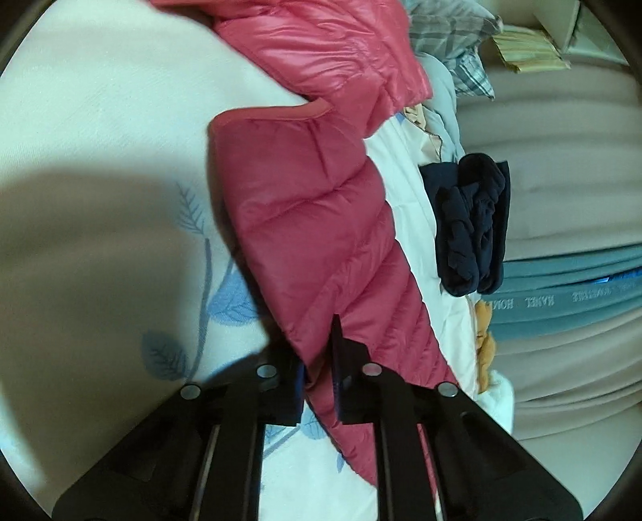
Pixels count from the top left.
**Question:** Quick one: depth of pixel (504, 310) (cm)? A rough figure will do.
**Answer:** 104 cm

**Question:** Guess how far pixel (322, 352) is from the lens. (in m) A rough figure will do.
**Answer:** 0.09 m

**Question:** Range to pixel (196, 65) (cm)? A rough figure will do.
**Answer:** 6 cm

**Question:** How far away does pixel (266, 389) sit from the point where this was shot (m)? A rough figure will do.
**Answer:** 0.07 m

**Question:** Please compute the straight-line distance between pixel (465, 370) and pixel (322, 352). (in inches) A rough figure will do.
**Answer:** 24 in

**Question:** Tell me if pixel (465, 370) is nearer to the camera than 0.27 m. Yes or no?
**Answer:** no

